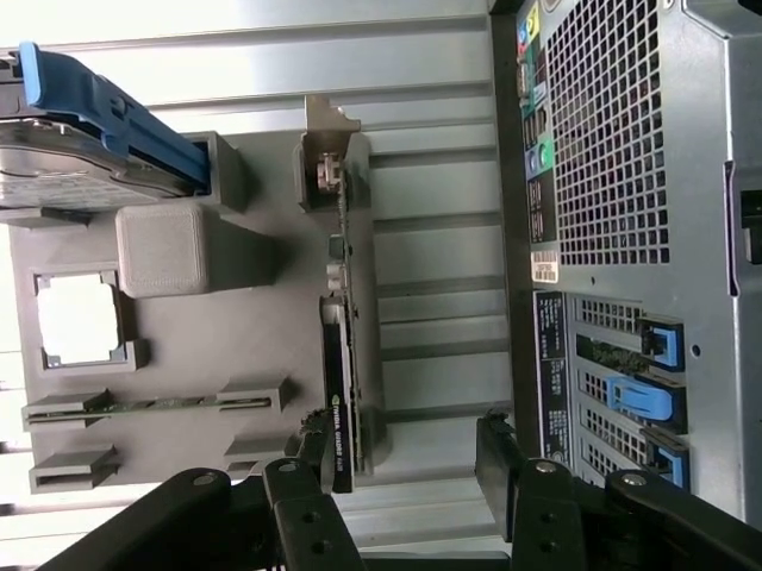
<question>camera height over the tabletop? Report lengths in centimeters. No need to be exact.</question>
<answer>It's 29 cm up.</answer>
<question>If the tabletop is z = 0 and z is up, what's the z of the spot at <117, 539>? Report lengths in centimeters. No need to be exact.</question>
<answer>It's 21 cm up.</answer>
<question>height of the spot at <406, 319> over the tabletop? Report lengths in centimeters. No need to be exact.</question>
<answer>Its height is 0 cm.</answer>
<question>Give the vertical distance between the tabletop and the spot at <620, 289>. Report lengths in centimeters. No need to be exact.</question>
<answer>It's 11 cm up.</answer>
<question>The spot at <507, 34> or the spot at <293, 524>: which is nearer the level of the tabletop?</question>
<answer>The spot at <507, 34> is lower.</answer>
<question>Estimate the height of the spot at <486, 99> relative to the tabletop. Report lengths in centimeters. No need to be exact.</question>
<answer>It's 0 cm up.</answer>
